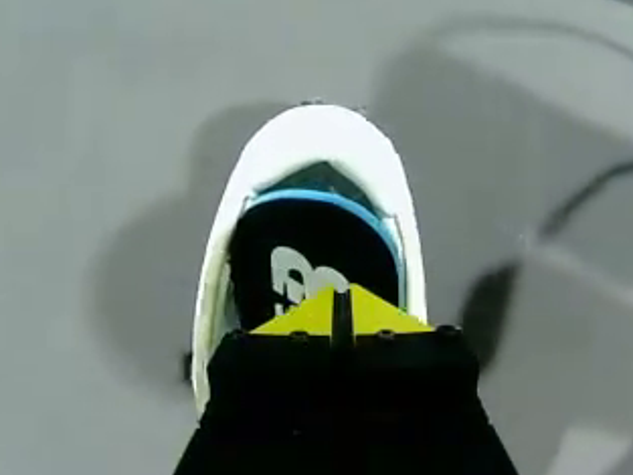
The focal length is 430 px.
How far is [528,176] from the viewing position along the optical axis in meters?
0.24

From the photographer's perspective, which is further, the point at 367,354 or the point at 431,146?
the point at 431,146

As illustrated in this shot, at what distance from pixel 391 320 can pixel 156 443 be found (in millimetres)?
199

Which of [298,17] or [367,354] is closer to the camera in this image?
[367,354]

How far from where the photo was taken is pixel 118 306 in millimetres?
223

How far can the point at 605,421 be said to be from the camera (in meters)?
0.23

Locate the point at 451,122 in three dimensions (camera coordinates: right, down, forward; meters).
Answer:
(0.079, -0.065, 0.234)

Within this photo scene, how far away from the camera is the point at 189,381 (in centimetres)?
22.4

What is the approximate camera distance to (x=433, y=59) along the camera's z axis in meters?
0.23

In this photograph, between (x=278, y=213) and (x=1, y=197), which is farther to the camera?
(x=1, y=197)

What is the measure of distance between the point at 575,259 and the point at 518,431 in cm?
11.6

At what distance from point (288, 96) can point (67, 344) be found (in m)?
0.20

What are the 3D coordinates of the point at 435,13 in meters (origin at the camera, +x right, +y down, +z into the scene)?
(0.076, -0.139, 0.236)

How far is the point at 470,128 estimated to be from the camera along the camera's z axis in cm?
23.5

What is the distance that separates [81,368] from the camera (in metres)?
0.22

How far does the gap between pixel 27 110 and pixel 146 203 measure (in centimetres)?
10.9

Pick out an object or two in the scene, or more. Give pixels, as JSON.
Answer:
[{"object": "shoe", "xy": [296, 146]}]

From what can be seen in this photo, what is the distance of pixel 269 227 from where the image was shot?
0.14 metres
